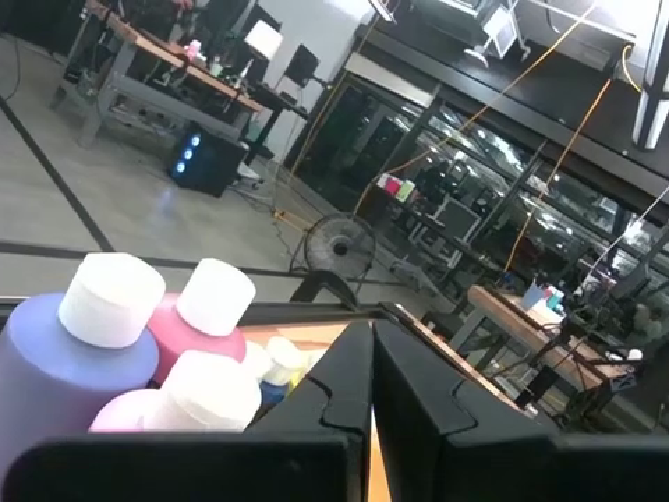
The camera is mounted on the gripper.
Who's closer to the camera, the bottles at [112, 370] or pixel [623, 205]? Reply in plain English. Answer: Between the bottles at [112, 370] and pixel [623, 205], the lens is nearest to the bottles at [112, 370].
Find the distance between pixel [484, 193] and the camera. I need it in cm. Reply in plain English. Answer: The distance between the lens and pixel [484, 193] is 440.4cm.
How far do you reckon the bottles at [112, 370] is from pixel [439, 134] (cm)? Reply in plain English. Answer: The direct distance between the bottles at [112, 370] and pixel [439, 134] works out to 480.5cm.
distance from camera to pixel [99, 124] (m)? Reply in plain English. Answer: The z-distance from the camera to pixel [99, 124] is 3.334m.
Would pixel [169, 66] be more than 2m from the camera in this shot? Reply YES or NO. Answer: YES.
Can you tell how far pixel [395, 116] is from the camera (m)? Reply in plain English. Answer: Pixel [395, 116] sits 4.863m from the camera.
